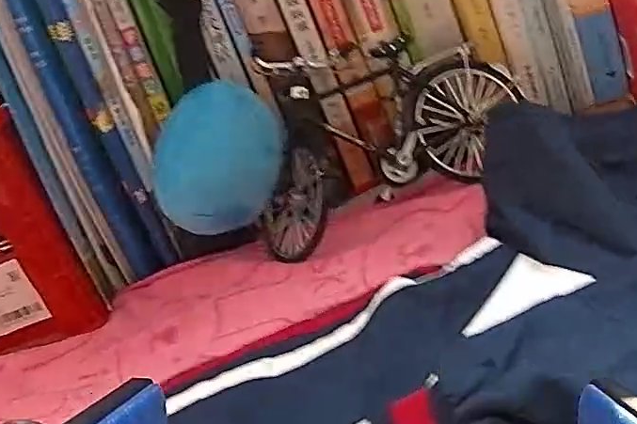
**Pulling the pink cloth at (192, 314) toward the side edge of the photo it's closest to: left or right?**
Left.

**Which direction, right or left, would you tug the blue plush ball to get it farther from the middle of the image?**
Left.

**Suppose another picture is butted against this photo's right edge. Is the navy blue garment at (595, 191) nearer that shared border than the opposite edge?**
Yes.

